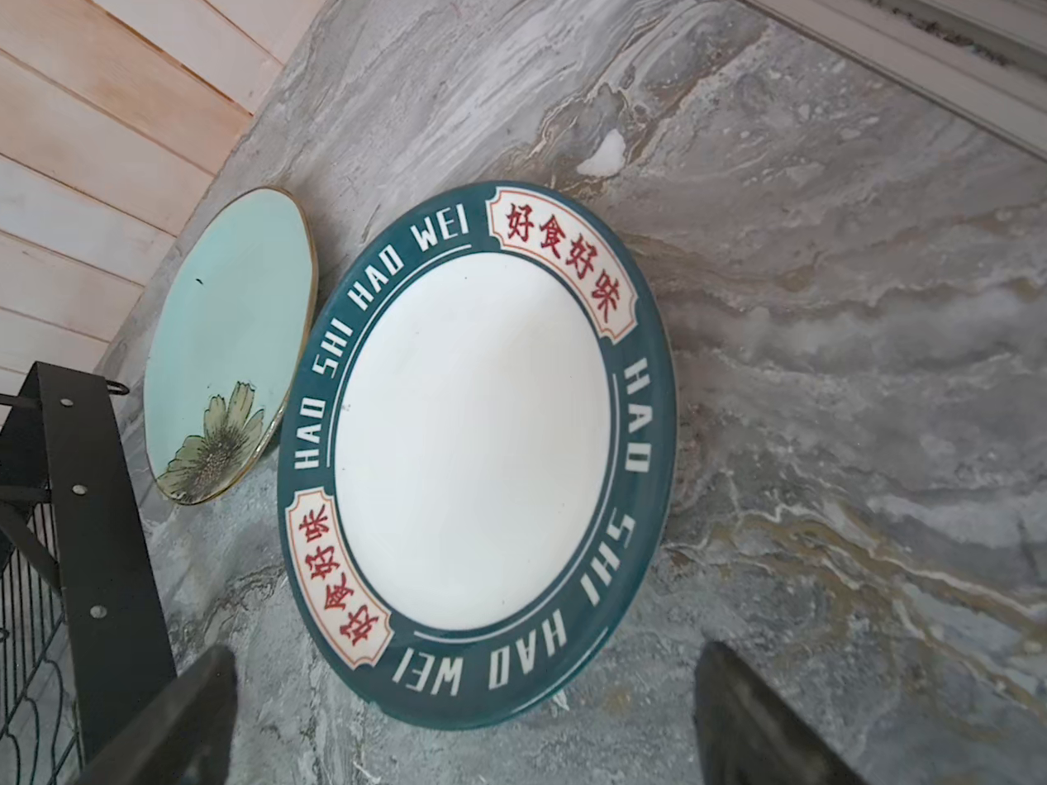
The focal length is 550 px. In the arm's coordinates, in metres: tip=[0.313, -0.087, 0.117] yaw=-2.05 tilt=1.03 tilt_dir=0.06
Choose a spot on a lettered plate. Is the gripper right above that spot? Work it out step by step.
Lettered plate: pixel (482, 424)
Going straight down, the gripper lands at: (679, 630)
Offset right in the picture ~ -0.075 m
Offset up in the picture ~ 0.074 m
Picture right, in the arm's axes = (cos(yaw), sin(yaw)) = (cos(-2.05), sin(-2.05)) = (-0.461, -0.887)
Picture up, in the arm's axes = (-sin(yaw), cos(yaw)) = (0.887, -0.461)
Move = offset right * picture right + offset up * picture up = -0.075 * (-0.461, -0.887) + 0.074 * (0.887, -0.461) = (0.100, 0.032) m
Target = tip + move = (0.313, -0.087) + (0.100, 0.032) = (0.413, -0.055) m
Length of the move = sqrt(0.100**2 + 0.032**2) = 0.105 m
Lined up (within 0.02 m)? 0.105 >= 0.02, so no
